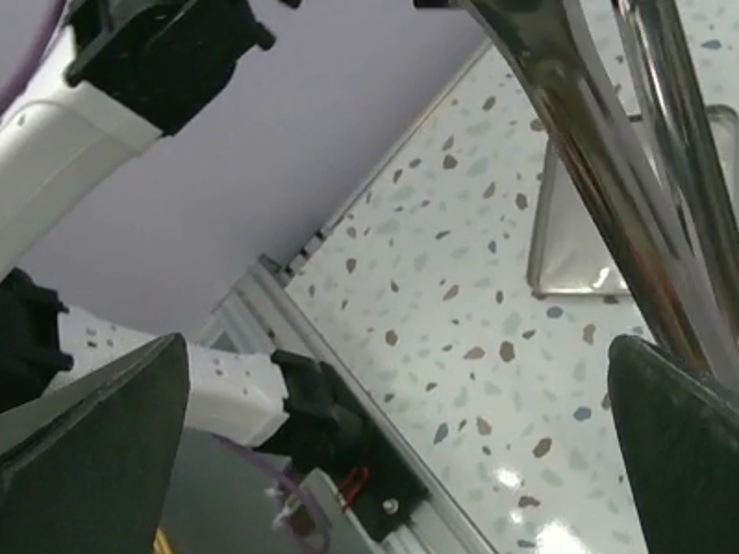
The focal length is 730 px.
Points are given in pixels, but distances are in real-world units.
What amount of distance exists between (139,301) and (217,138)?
0.722 feet

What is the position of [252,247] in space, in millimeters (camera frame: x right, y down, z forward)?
(-144, -37, 916)

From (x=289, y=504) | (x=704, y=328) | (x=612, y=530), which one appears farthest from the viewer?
(x=289, y=504)

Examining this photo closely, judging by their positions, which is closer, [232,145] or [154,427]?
[154,427]

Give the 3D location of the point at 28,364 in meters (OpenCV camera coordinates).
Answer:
(-0.215, 0.055, 0.469)

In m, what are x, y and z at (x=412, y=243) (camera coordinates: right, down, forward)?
(0.047, -0.037, 0.804)

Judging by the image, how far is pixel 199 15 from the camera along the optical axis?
0.317 metres

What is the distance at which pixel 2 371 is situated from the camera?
450mm

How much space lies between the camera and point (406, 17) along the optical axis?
84.4 centimetres

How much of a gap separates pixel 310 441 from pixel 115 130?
14.15 inches

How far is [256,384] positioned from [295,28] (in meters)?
0.398

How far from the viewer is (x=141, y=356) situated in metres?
0.129

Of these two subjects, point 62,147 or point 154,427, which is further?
point 62,147

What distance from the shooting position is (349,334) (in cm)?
80.3

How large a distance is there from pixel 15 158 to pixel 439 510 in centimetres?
46.2

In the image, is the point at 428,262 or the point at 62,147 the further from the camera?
the point at 428,262

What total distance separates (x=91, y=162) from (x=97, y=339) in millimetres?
202

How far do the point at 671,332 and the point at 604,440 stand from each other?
1.249ft

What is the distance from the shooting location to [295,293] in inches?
34.56

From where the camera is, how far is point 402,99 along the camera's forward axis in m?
0.906

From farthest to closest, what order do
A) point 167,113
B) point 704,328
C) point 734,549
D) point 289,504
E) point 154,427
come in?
point 289,504
point 167,113
point 704,328
point 154,427
point 734,549

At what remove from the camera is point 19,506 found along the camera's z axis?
0.281ft

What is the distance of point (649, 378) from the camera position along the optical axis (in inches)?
4.79
